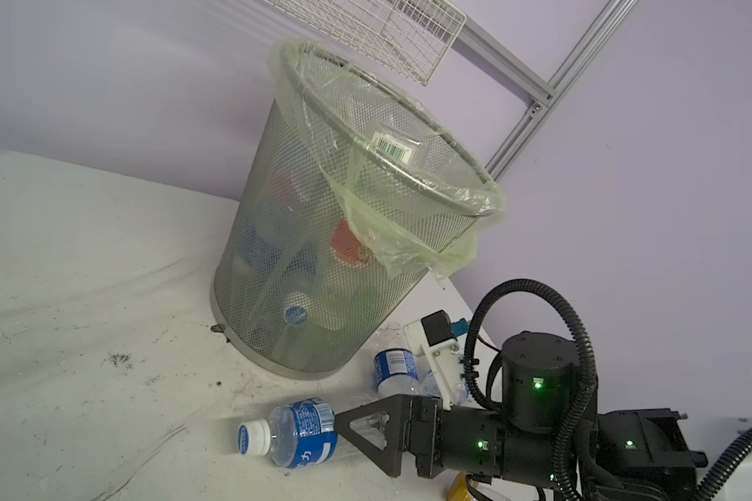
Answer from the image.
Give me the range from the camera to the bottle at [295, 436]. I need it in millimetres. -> 389 mm
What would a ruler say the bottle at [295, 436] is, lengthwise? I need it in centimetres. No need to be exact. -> 9 cm
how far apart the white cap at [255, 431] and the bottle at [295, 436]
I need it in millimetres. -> 43 mm
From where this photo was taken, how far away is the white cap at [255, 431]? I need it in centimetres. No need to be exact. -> 40 cm
